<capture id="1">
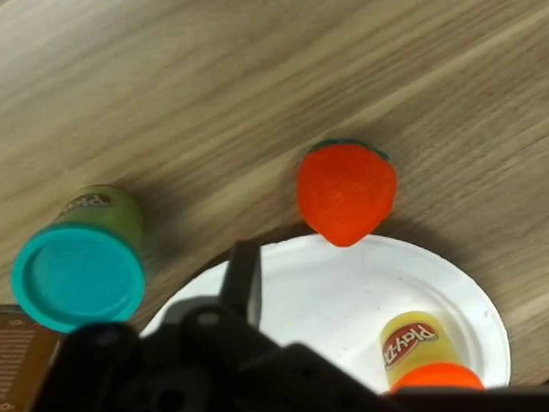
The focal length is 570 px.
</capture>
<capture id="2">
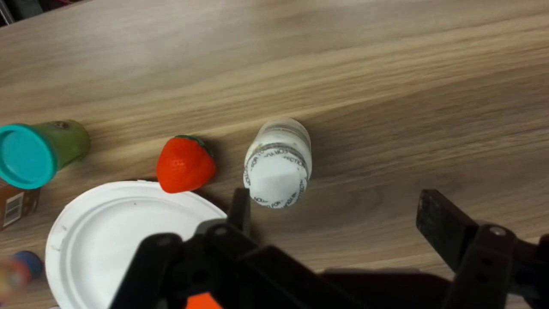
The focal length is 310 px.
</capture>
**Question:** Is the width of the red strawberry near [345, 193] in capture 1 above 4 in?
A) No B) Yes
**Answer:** A

